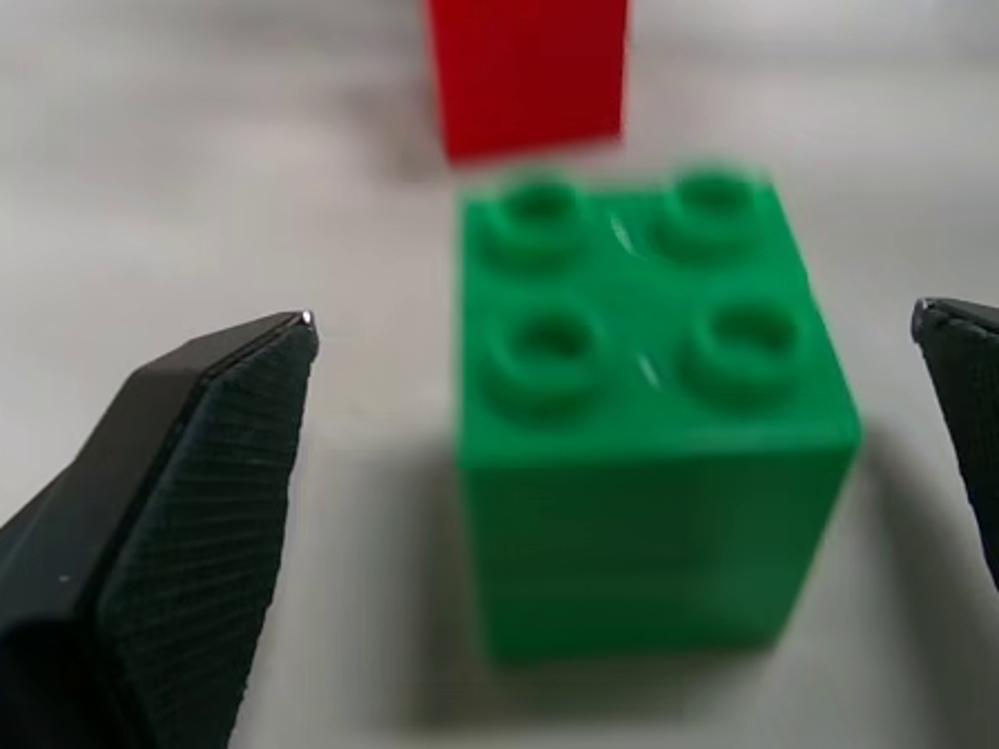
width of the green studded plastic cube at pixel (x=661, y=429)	32 millimetres
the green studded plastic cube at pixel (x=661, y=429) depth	70 millimetres
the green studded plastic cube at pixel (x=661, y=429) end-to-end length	47 millimetres
